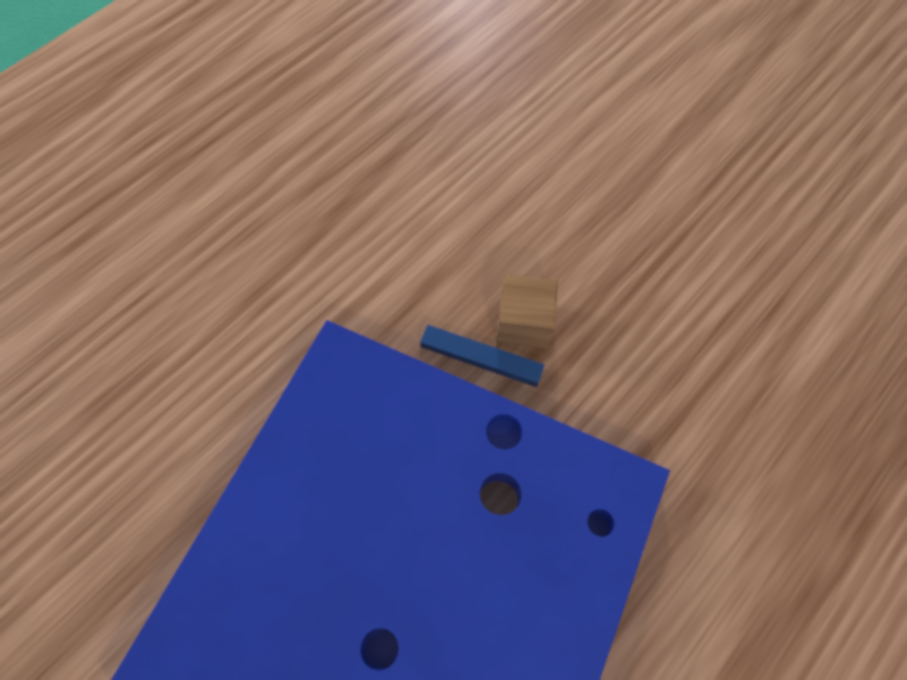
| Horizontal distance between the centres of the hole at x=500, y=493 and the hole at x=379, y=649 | 9 centimetres |
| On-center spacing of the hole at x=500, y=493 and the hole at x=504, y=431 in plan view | 3 centimetres |
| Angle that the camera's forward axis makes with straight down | 23° |
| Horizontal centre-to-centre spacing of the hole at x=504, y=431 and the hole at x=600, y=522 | 7 centimetres |
